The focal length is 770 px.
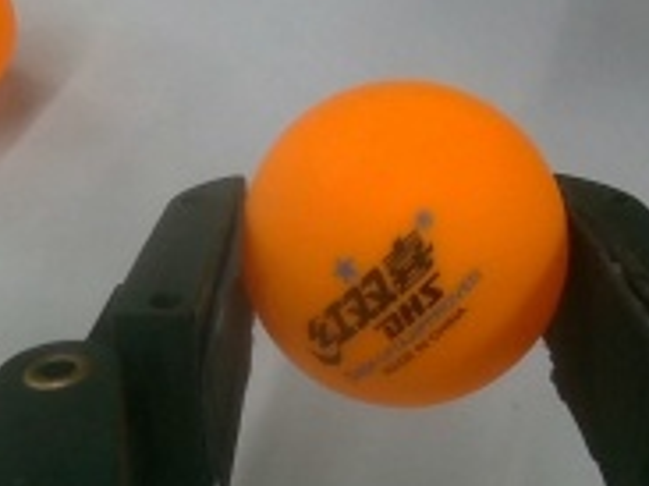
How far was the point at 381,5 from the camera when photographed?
0.726 feet

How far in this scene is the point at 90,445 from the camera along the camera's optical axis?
0.06 m

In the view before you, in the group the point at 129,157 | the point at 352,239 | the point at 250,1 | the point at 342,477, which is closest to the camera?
the point at 352,239

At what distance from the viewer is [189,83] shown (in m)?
0.19

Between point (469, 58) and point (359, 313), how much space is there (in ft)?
0.53

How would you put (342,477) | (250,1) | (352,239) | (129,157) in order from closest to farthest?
(352,239) < (342,477) < (129,157) < (250,1)

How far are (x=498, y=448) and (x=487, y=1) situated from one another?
0.454 ft

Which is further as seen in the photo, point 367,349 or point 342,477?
point 342,477

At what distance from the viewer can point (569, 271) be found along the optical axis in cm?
8.7

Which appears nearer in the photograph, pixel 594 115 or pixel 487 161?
pixel 487 161

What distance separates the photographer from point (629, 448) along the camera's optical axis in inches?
3.01

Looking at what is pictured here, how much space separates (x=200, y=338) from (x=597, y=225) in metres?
0.04

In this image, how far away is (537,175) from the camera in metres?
0.08

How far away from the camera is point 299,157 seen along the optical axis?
0.247 ft

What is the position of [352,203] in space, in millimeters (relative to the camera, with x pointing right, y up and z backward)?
(3, 4, -70)

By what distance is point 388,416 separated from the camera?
0.15 meters

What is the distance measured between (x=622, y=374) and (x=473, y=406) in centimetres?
8.5

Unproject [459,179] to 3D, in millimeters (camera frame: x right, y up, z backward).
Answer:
(12, 6, -71)

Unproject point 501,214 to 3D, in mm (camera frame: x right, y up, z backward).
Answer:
(17, 3, -72)

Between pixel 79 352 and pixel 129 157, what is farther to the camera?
pixel 129 157

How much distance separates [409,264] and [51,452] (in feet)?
0.11

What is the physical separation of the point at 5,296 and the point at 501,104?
0.13m

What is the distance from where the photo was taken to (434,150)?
0.07m
